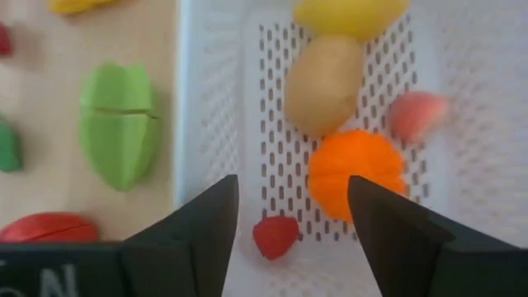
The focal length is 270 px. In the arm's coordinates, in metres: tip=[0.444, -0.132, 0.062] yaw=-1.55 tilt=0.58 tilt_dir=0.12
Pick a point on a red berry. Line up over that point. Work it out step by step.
Red berry: at (275, 232)
Where the gripper would land: (285, 197)
Offset right in the picture ~ -0.006 m
Offset up in the picture ~ -0.021 m
Picture right, in the arm's axes = (cos(yaw), sin(yaw)) = (cos(-1.55), sin(-1.55)) = (0.021, -1.000)
Picture up, in the arm's axes = (-sin(yaw), cos(yaw)) = (1.000, 0.021)
Move = offset right * picture right + offset up * picture up = -0.006 * (0.021, -1.000) + (-0.021) * (1.000, 0.021) = (-0.021, 0.006) m
Target = tip + move = (0.444, -0.132) + (-0.021, 0.006) = (0.423, -0.126) m
Distance to move = sqrt((-0.021)**2 + 0.006**2) = 0.022 m
Already lined up (within 0.02 m)? 0.022 >= 0.02, so no
